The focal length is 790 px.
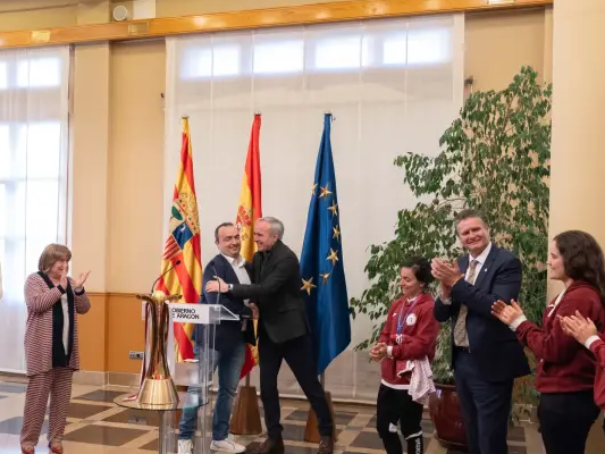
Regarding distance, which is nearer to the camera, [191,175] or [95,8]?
[191,175]

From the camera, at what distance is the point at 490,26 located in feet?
23.9

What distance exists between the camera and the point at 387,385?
444 cm

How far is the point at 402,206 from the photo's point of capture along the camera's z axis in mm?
7198

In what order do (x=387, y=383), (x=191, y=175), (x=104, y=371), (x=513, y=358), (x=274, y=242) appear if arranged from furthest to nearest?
(x=104, y=371)
(x=191, y=175)
(x=274, y=242)
(x=387, y=383)
(x=513, y=358)

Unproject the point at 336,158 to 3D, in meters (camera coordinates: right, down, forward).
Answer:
(0.30, -0.63, 7.40)

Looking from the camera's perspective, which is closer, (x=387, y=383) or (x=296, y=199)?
(x=387, y=383)

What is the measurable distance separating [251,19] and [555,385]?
5230mm

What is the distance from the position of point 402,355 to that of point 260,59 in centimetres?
421

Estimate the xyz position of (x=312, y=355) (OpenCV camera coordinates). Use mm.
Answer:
(67, 881, 5388)

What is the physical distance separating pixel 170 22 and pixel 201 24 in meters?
0.34

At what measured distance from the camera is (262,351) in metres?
5.40

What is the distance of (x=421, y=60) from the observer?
730 cm

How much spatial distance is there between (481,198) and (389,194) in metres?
1.35

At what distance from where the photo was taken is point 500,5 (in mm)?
7136

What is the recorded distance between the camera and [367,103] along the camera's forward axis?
7369mm

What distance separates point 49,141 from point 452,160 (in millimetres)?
4340

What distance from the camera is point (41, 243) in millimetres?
8182

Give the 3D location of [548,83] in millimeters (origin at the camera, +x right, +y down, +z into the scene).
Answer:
(1977, -1153, 6696)

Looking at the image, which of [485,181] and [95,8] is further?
[95,8]

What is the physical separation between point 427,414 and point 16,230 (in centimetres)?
462

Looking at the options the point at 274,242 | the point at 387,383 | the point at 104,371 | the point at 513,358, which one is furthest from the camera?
the point at 104,371

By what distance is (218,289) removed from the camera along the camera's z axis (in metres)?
4.83
